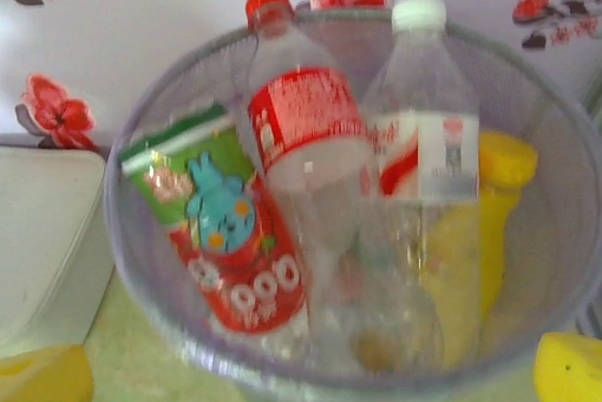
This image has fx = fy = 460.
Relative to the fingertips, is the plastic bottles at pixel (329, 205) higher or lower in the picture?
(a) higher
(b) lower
(a) higher
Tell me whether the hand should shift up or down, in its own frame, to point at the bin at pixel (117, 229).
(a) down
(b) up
(a) down
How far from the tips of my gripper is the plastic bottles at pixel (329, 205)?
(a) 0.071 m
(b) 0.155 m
(b) 0.155 m
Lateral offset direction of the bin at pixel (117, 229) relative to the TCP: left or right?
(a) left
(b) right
(a) left
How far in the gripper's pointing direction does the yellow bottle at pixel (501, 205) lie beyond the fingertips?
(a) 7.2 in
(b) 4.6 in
(a) 7.2 in
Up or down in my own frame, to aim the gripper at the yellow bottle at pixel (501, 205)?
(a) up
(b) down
(b) down
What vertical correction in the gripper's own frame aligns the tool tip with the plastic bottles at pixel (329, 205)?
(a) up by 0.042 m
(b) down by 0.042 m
(b) down by 0.042 m
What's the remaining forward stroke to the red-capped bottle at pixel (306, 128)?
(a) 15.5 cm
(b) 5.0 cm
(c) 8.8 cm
(a) 15.5 cm
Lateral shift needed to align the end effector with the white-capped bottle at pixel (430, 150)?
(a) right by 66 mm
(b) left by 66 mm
(a) right by 66 mm
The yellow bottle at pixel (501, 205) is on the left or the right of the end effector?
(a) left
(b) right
(b) right
